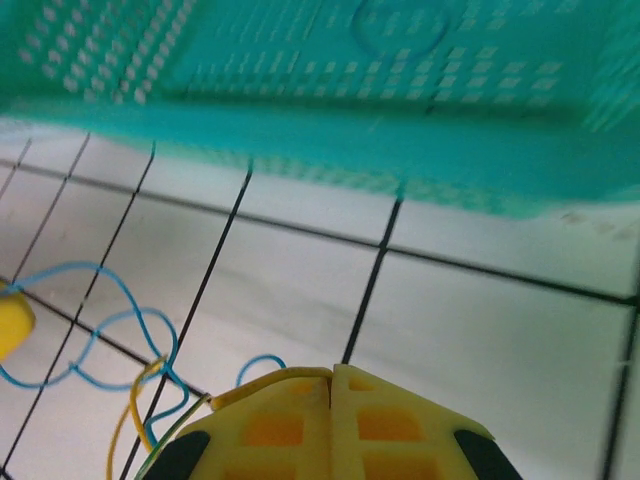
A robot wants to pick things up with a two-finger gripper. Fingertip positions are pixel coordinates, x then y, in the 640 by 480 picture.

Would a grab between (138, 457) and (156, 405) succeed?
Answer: Yes

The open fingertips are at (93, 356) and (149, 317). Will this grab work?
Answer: No

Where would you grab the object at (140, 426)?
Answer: [[115, 442], [170, 384]]

